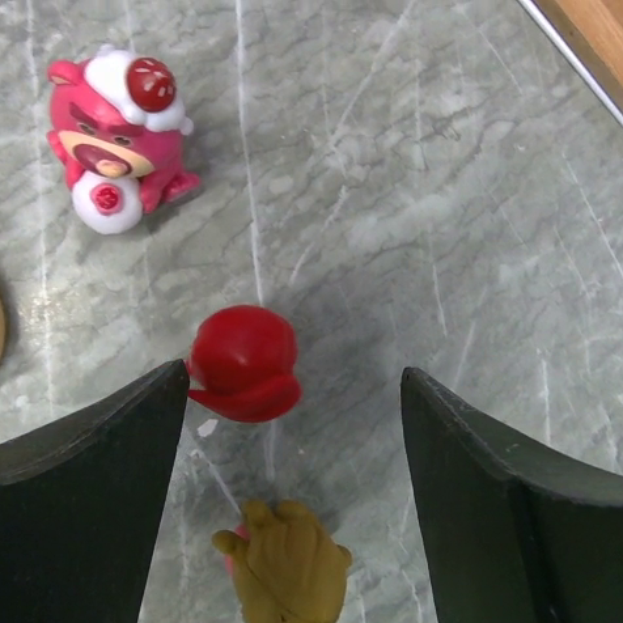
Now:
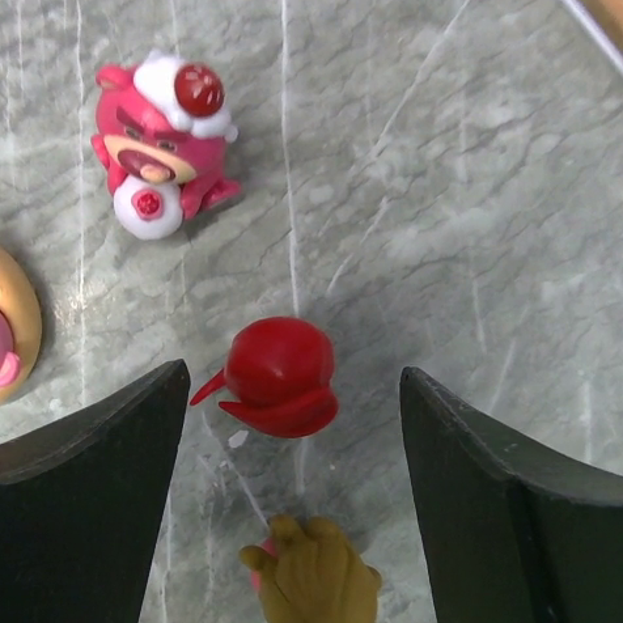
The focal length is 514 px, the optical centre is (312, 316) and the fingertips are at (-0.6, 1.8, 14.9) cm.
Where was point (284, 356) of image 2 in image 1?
[248, 344]
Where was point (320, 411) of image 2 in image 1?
[284, 396]
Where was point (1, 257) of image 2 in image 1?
out of view
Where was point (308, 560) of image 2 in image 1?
[277, 541]
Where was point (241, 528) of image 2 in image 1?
[214, 514]
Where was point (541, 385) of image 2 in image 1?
[500, 364]
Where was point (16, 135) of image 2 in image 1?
out of view
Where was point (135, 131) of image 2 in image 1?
[89, 126]
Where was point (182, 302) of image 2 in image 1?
[146, 295]
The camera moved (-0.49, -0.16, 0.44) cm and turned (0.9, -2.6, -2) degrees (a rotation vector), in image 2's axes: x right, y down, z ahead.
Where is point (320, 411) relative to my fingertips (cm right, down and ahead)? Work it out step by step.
Match in image 1: (284, 396)
Lens distortion: small
With the camera's turn undone = (284, 396) rotated by (-0.9, 2.6, 2) degrees = (304, 404)
Disparity in x = 304 - 320 = -16 px
Pixels from centre = 304 - 312 = -8 px
Depth = (focal length * move right - pixels from centre * move ahead) / disparity = (514 * (-0.49) - (-8) * 0.44) / (-16) = (-251.86 - (-3.52)) / (-16) = -248.34 / (-16) = 15.5 cm
Right of the camera = (x - centre x) * depth / focal length = (320 - 312) * 15.5 / 514 = 0.2 cm
Down from the camera = (y - centre y) * depth / focal length = (411 - 316) * 15.5 / 514 = 2.9 cm
Offset = (right, down, depth) - fingertips = (0.2, 2.9, 15.5) - (-0.6, 1.8, 14.9) = (0.8, 1.1, 0.6) cm
Between the fingers? maybe
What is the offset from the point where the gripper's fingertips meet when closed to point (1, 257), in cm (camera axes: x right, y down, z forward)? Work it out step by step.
Match in image 1: out of view, so can't triangulate
Depth by eye ≈ 16.0 cm
Right of the camera = (x - centre x) * depth / focal length = (1 - 312) * 16.0 / 514 = -9.7 cm
Down from the camera = (y - centre y) * depth / focal length = (257 - 316) * 16.0 / 514 = -1.8 cm
Offset = (right, down, depth) - fingertips = (-9.7, -1.8, 16.0) - (-0.6, 1.8, 14.9) = (-9.1, -3.6, 1.1) cm
Between the fingers? no
